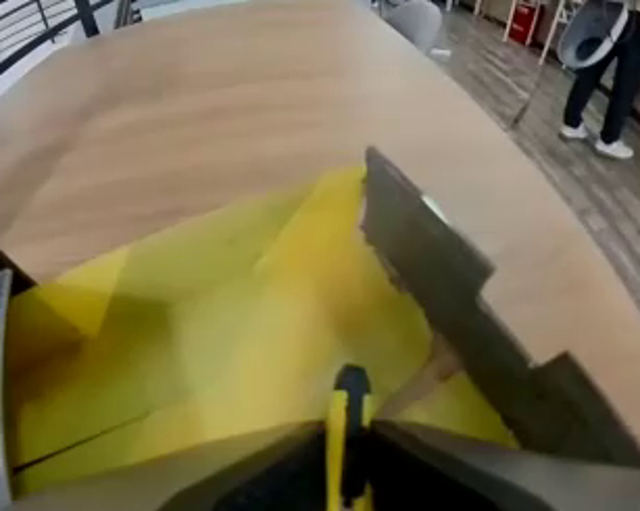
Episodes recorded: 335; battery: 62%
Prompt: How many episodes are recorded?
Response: 335 episodes have been recorded.

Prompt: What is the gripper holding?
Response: The gripper doesn't appear to be holding anything.

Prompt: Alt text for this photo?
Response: A gripper's view of a yellow object with a dark flap on a wooden table, with a person standing in the background.

Prompt: What's the length of the vector from the open box seen at (190, 341) to point (119, 334)?
Response: 39 mm

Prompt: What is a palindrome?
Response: A palindrome is a word or phrase that reads the same forwards and backwards.

Prompt: If I'm looking through this camera, how far away is the open box seen at (190, 341)?
Response: 145 mm

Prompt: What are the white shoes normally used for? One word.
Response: Walking

Prompt: Of point (359, 13) and point (136, 359), which one is farther from the camera?
Response: point (359, 13)

